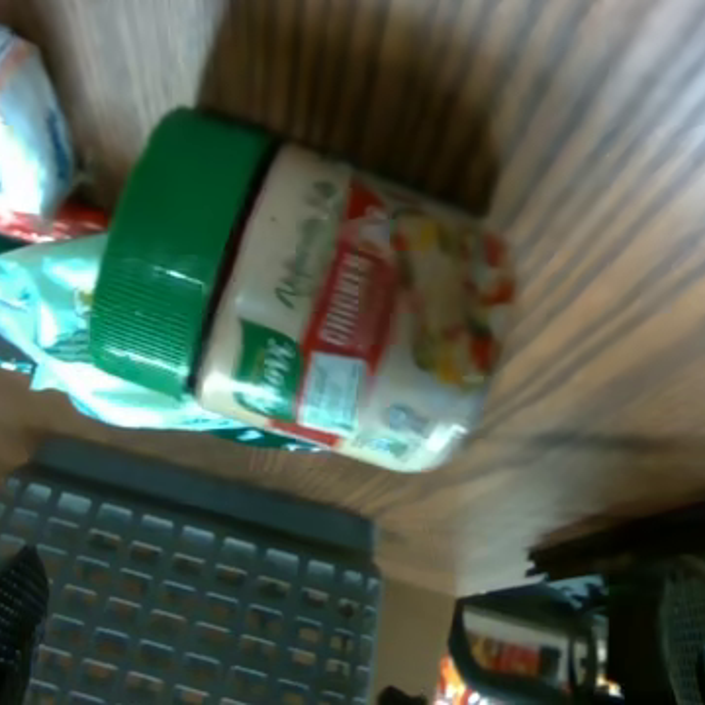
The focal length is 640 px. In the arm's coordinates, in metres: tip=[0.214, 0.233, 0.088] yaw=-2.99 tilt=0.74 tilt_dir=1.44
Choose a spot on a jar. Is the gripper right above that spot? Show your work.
Jar: at (300, 304)
Spot straight below the gripper: (470, 106)
Offset right in the picture ≈ -0.024 m
Offset up in the picture ≈ -0.012 m
Picture right, in the arm's axes = (cos(yaw), sin(yaw)) = (cos(-2.99), sin(-2.99)) = (-0.989, -0.151)
Picture up, in the arm's axes = (-sin(yaw), cos(yaw)) = (0.151, -0.989)
Move = offset right × picture right + offset up × picture up = -0.024 × (-0.989, -0.151) + (-0.012) × (0.151, -0.989) = (0.022, 0.015) m
Goal = tip + move = (0.214, 0.233) + (0.022, 0.015) = (0.236, 0.248) m
Distance to move = √(0.022² + 0.015²) = 0.027 m
Lined up (within 0.02 m)? 0.027 ≥ 0.02, so no
